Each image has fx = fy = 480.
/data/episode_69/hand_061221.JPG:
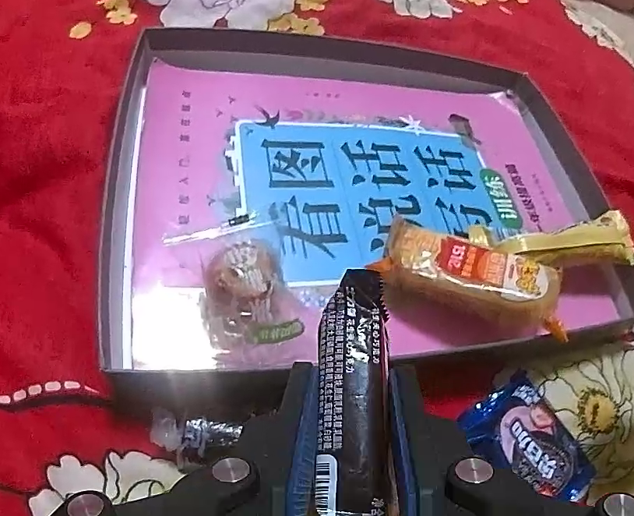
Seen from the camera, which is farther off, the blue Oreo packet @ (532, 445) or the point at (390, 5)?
the point at (390, 5)
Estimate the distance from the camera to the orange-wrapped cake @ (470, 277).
8.5 in
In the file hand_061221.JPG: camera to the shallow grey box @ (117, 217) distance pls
8.4 in
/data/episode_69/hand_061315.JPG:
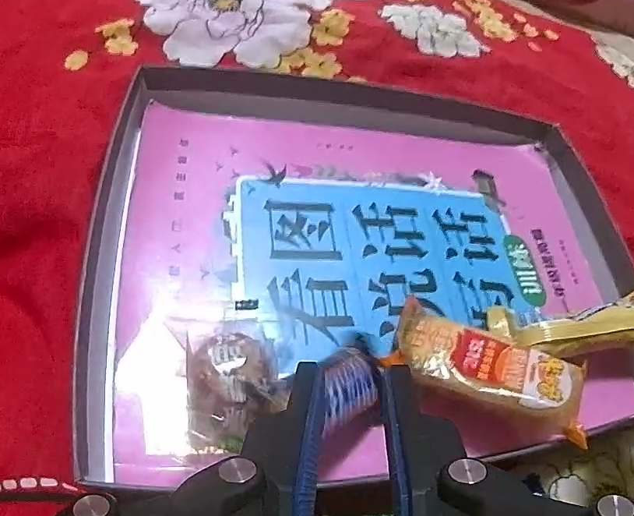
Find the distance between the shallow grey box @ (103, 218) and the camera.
8.1 in
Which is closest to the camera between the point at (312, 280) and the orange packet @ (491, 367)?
the orange packet @ (491, 367)
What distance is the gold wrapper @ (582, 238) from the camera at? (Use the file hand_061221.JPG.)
9.9 in
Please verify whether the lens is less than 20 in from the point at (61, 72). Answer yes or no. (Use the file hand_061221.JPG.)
yes
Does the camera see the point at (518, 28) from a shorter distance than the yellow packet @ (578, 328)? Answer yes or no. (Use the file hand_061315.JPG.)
no
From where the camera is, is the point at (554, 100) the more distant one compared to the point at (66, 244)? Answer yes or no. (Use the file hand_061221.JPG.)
yes
